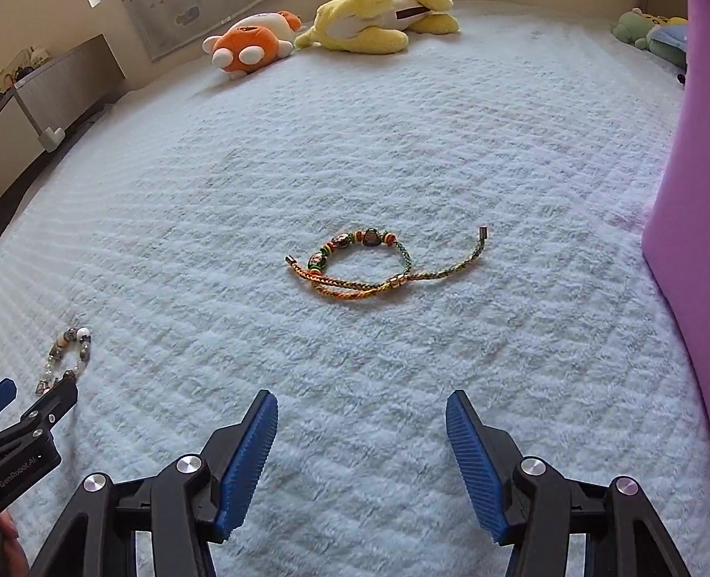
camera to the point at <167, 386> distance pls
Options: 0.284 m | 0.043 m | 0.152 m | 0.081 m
0.152 m
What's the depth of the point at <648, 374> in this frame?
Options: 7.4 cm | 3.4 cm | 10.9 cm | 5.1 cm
10.9 cm
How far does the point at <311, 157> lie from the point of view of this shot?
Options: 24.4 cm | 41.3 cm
24.4 cm
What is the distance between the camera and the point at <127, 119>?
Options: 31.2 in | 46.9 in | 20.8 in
20.8 in
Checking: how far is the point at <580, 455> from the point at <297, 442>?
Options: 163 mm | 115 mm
115 mm
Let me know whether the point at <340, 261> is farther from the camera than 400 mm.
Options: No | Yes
No
